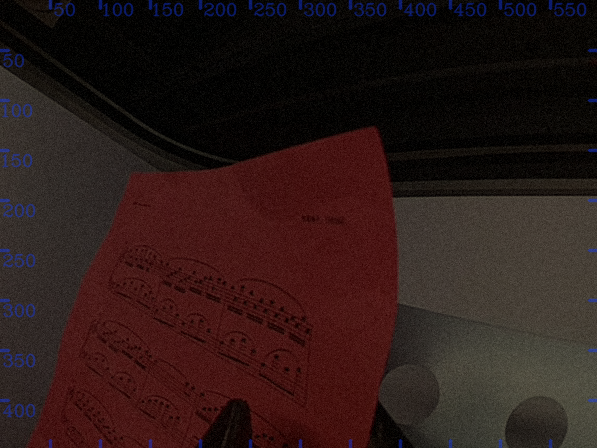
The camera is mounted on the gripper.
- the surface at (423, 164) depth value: 2466 millimetres
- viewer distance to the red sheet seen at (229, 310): 133 millimetres
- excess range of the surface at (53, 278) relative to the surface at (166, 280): 384 millimetres
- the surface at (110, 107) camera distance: 2645 millimetres
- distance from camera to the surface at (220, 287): 139 millimetres
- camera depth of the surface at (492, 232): 433 millimetres
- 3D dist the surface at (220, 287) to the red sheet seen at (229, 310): 11 millimetres
